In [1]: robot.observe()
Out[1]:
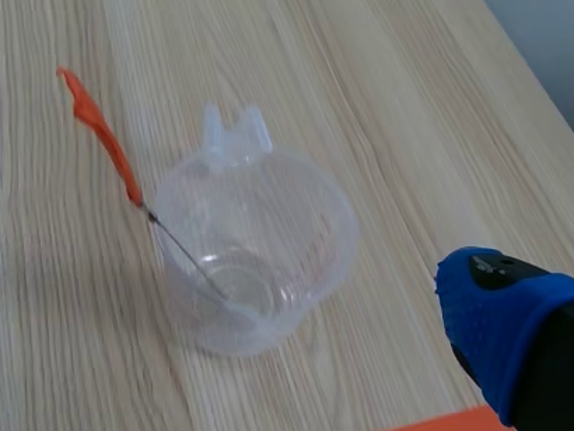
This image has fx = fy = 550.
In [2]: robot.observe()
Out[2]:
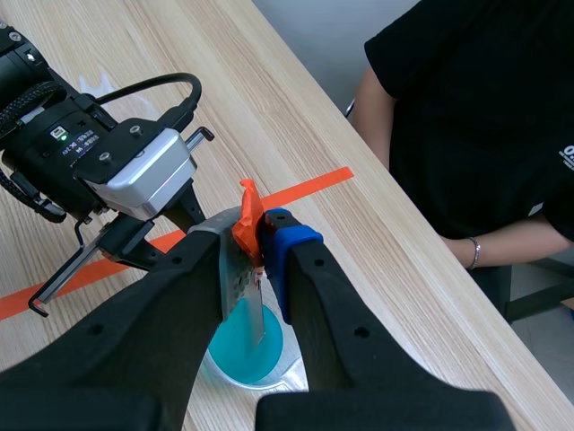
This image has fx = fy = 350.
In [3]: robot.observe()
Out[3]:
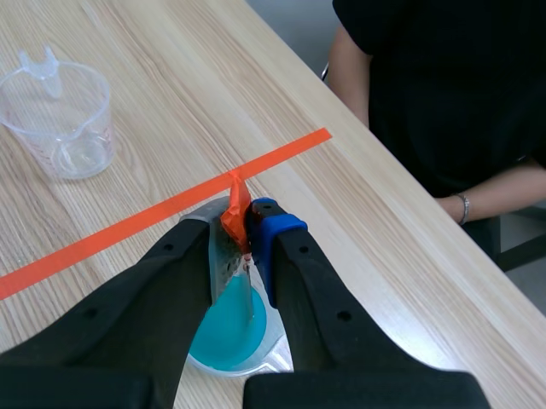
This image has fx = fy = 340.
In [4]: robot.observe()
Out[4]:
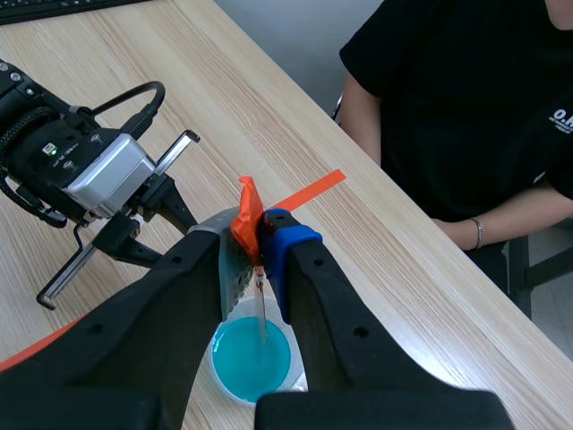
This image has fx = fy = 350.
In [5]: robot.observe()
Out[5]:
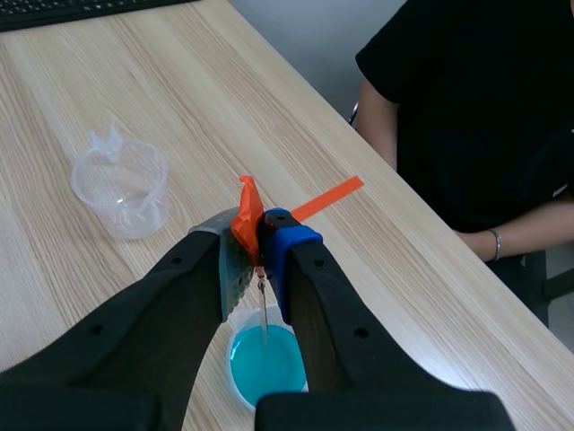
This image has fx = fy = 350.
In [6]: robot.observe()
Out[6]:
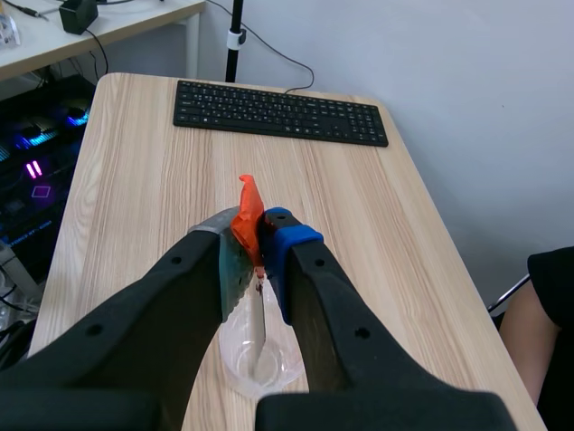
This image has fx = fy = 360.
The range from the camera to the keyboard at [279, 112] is 27.0 inches.
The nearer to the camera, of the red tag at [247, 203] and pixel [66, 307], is the red tag at [247, 203].
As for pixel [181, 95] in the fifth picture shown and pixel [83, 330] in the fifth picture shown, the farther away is pixel [181, 95] in the fifth picture shown.
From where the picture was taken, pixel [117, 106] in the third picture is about 16.2 inches away.
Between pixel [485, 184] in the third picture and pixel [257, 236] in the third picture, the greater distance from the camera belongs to pixel [485, 184] in the third picture.
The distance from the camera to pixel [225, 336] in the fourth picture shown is 14.5 inches.
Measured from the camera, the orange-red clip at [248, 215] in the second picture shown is 4.4 inches away.
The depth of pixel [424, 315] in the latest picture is 19.8 inches.
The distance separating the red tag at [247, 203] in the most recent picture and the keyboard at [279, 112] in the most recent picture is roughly 23.8 inches.
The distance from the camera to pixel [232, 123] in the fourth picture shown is 21.5 inches.
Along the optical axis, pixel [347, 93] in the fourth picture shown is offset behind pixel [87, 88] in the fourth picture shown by 7.8 inches.
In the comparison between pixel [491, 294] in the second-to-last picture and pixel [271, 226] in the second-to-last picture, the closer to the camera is pixel [271, 226] in the second-to-last picture.
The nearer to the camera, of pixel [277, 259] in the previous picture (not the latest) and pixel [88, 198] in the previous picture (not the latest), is pixel [277, 259] in the previous picture (not the latest).
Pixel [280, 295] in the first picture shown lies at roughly 12.9 inches from the camera.
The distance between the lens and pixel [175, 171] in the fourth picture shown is 18.9 inches.
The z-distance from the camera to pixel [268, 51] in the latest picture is 35.0 inches.
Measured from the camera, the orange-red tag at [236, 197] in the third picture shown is 4.5 inches away.
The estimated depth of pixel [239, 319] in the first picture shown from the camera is 10.3 inches.
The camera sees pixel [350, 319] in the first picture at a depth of 13.2 inches.
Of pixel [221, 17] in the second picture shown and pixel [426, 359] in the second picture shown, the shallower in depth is pixel [426, 359] in the second picture shown.
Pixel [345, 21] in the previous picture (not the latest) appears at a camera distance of 32.8 inches.
